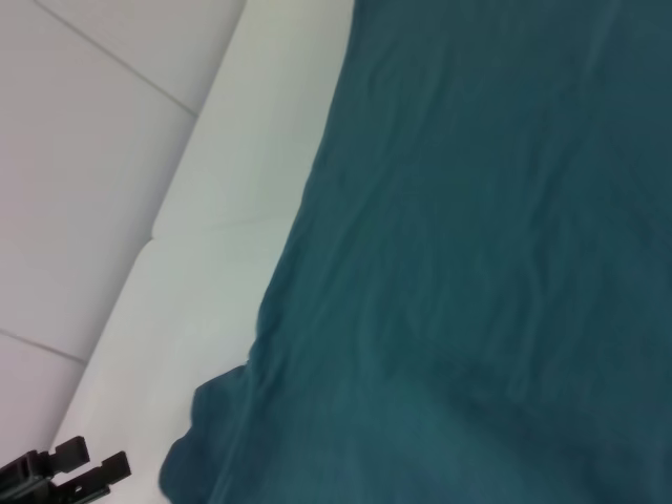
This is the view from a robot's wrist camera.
What's the distance to point (59, 219) from the camera position? I need it in mm. Digits only.
807
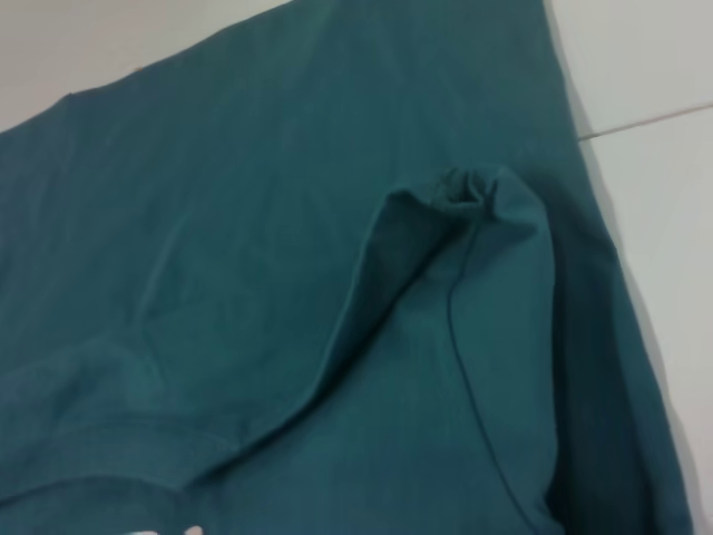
What's the distance to point (76, 443) from the camera position? I need it in mm. Digits only.
337
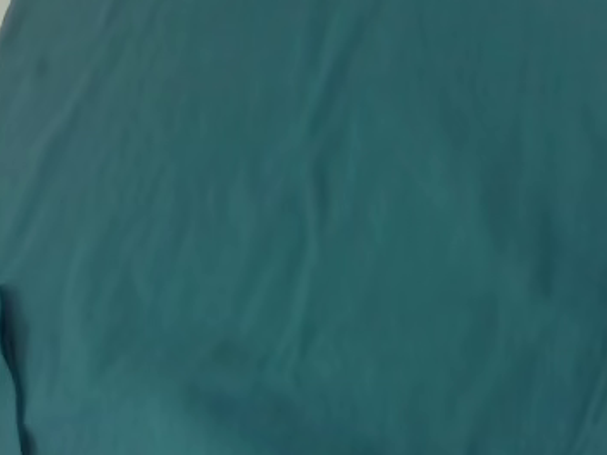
What's the distance to point (473, 440) from the camera position? I need it in mm. Digits only.
322
